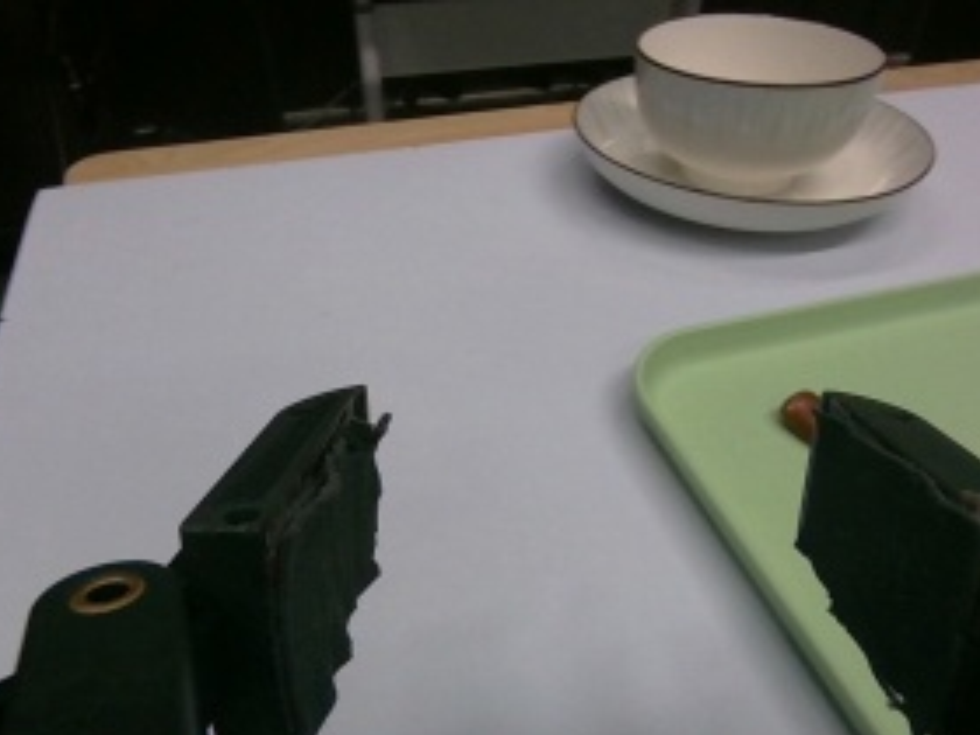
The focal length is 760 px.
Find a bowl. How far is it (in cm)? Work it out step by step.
Location: (775, 113)
Opposite edges: (638, 103), (873, 103)
Size in pixels = 873 - 638 = 235 px
Physical size ≈ 10.3 cm
Depth = focal length · physical size / size in pixels = 760 · 10.3 / 235 = 33.3 cm
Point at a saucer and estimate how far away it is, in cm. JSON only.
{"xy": [894, 148], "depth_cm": 38.7}
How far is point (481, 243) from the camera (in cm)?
35.8
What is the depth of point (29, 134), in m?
1.242
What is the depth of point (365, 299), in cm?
32.1
